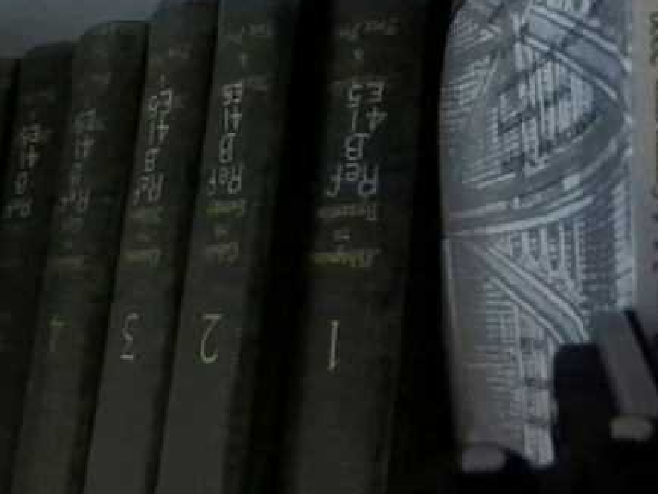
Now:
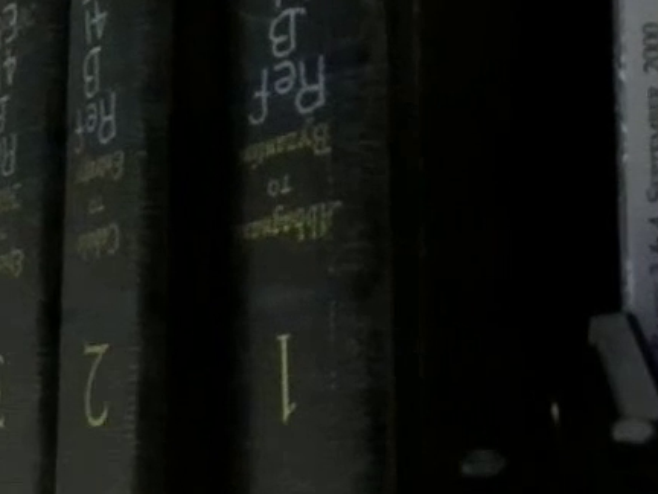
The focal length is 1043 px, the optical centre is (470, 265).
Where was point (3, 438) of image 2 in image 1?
[128, 366]
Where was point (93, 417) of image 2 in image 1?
[206, 356]
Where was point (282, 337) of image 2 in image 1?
[334, 322]
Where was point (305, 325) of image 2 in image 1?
[348, 316]
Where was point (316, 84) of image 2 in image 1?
[372, 180]
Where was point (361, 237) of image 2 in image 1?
[388, 270]
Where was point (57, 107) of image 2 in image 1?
[194, 162]
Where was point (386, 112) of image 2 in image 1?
[409, 202]
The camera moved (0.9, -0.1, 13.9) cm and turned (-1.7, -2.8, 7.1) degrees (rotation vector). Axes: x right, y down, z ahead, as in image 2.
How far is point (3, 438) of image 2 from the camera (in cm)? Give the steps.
Same point in image 1: (128, 366)
Lens distortion: small
With the camera's turn undone = (128, 366) rotated by (1.7, 2.8, -7.1) degrees = (197, 371)
Shift in x = 197 - 3 = 194 px
Pixels from centre = 197 - 470 = -273 px
Depth = (focal length * move right - pixels from centre * move ahead) / shift = (1043 * 0.9 - (-273) * 13.9) / 194 = (938.7 - (-3794.7)) / 194 = 4733.4 / 194 = 24.4 cm
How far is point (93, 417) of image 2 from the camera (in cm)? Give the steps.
Same point in image 1: (206, 356)
Lens distortion: small
With the camera's turn undone = (206, 356) rotated by (1.7, 2.8, -7.1) degrees = (271, 353)
Shift in x = 271 - 93 = 178 px
Pixels from centre = 271 - 470 = -199 px
Depth = (focal length * move right - pixels from centre * move ahead) / shift = (1043 * 0.9 - (-199) * 13.9) / 178 = (938.7 - (-2766.1)) / 178 = 3704.8 / 178 = 20.8 cm
